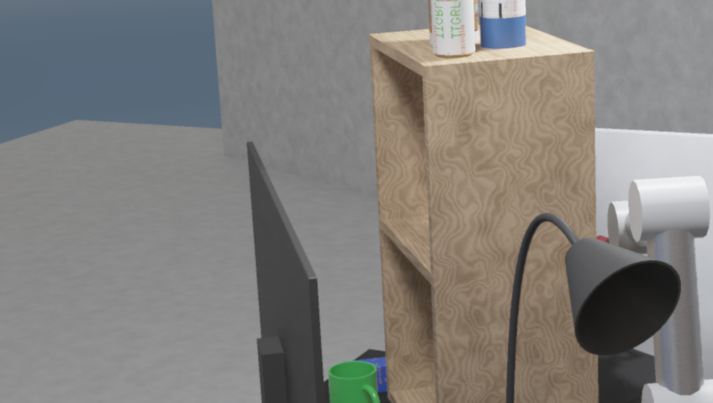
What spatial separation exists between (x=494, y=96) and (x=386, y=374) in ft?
1.935

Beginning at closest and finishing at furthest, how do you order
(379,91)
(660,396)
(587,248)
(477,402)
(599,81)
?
(587,248)
(660,396)
(477,402)
(379,91)
(599,81)

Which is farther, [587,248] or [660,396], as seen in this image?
[660,396]

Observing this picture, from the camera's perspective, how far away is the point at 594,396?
191.3cm

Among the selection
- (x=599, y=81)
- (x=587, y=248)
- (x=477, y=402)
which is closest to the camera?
(x=587, y=248)

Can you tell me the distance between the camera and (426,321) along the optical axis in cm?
215.3

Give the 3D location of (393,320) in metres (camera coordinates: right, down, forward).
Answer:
(0.055, 0.177, 2.140)

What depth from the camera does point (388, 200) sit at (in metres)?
2.093

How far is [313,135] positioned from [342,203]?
19.18 inches

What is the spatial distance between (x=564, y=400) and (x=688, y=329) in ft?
0.724

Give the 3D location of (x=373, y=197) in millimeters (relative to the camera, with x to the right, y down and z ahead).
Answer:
(74, -16, 6131)

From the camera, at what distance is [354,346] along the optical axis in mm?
4402

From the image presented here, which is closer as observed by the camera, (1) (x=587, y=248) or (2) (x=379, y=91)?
(1) (x=587, y=248)

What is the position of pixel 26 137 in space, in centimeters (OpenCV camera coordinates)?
(-178.8, -34.8, 777.9)

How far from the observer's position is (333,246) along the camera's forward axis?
17.900ft

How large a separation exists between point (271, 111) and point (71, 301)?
6.370 feet

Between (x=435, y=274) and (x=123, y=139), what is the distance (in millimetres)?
5924

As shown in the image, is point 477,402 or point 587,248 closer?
point 587,248

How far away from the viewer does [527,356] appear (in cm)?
187.8

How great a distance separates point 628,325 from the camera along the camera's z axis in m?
1.429

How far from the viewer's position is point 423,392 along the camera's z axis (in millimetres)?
2158

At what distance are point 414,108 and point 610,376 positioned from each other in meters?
0.530

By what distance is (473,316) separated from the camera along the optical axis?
6.061 ft
